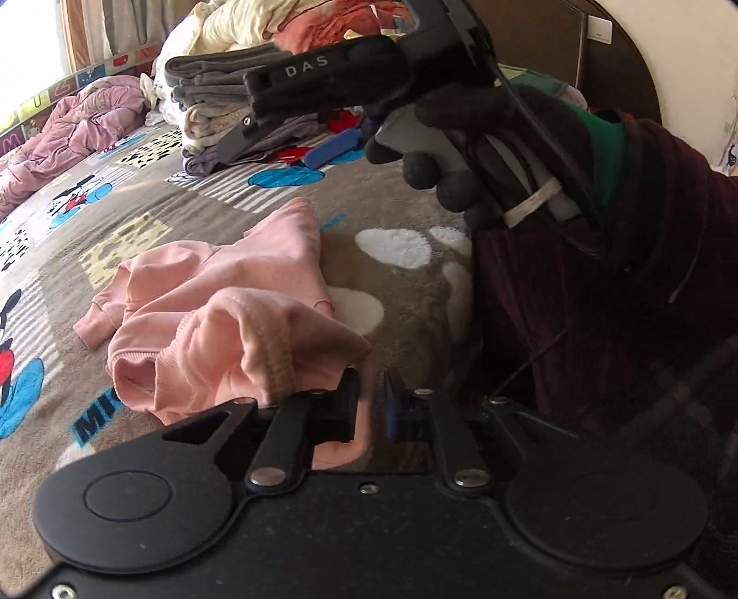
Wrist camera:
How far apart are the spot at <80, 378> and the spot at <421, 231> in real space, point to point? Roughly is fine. 16 inches
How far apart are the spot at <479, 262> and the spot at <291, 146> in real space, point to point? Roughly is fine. 18 inches
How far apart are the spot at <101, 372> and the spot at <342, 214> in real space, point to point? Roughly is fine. 13 inches
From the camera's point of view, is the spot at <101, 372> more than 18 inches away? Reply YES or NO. NO
